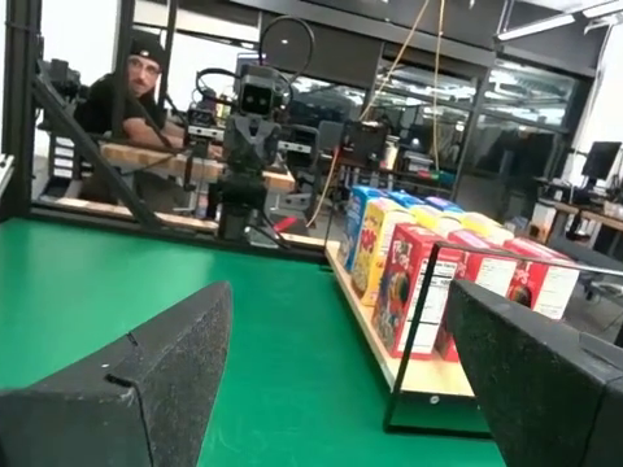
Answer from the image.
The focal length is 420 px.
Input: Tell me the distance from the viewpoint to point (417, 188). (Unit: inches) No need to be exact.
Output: approx. 165 in
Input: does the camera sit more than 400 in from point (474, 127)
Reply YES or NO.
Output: NO
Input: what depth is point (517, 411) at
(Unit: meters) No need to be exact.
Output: approx. 0.08 m
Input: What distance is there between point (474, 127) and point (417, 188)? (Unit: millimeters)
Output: approx. 1234 mm
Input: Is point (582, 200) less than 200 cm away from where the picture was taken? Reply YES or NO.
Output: NO
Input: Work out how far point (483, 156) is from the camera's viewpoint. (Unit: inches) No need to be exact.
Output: approx. 196 in
